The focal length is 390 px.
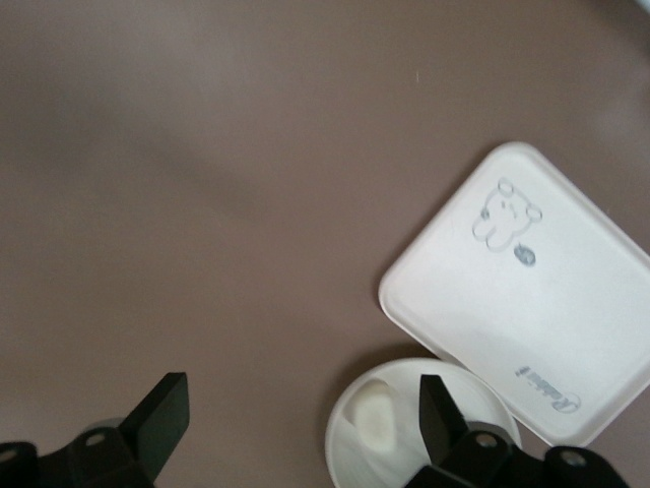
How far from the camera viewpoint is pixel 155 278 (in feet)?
1.33

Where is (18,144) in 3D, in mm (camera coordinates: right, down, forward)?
(-300, -100, 378)

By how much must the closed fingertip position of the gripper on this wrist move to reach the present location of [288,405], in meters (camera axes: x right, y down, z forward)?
(-0.033, 0.112, 0.271)

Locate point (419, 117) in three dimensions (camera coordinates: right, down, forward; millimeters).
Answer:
(89, -128, 383)

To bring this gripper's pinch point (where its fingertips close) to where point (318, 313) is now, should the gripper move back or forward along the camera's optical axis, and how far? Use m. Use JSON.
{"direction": "forward", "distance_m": 0.253}

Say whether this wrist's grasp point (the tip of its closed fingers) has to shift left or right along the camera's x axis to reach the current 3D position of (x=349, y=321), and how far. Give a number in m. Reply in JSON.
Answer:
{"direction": "right", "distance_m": 0.033}

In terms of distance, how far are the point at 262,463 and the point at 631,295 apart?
1.453 ft

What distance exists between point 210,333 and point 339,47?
315mm

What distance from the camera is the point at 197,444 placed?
44.1cm

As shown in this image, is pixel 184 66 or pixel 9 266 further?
pixel 9 266

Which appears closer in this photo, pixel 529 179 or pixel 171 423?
pixel 171 423

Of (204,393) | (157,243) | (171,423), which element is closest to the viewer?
(171,423)

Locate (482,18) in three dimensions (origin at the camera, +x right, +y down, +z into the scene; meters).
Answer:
(0.146, -0.216, 0.368)

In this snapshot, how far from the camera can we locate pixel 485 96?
1.249ft

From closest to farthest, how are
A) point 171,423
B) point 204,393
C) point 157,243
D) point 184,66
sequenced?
point 171,423 → point 184,66 → point 157,243 → point 204,393

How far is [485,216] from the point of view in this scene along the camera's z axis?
0.39 metres

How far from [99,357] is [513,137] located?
48.7 cm

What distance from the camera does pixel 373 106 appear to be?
0.38 metres

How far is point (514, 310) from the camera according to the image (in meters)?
0.41

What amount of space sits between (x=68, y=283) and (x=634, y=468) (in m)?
0.66

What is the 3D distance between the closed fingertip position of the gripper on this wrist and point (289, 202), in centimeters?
25.6

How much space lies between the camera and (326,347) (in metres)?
0.42

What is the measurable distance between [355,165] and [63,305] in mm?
336

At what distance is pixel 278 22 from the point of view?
0.36 meters

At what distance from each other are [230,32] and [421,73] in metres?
0.18

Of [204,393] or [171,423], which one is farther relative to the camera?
[204,393]

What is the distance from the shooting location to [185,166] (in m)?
0.39
